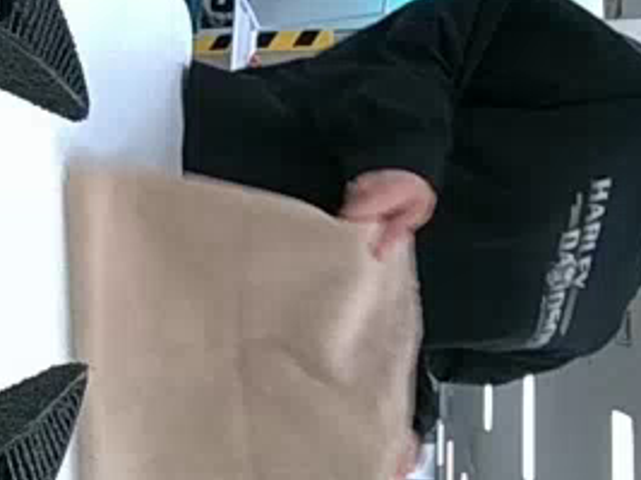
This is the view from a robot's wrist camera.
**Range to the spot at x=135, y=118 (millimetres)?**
480 millimetres

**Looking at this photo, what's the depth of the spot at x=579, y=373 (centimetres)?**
449.2 centimetres

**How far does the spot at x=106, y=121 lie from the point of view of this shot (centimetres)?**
43.0 centimetres

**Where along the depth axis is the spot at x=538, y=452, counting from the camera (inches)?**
218.9 inches

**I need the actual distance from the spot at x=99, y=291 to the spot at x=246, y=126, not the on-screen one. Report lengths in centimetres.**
26.4 centimetres

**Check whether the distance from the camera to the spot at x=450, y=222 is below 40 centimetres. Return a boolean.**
False

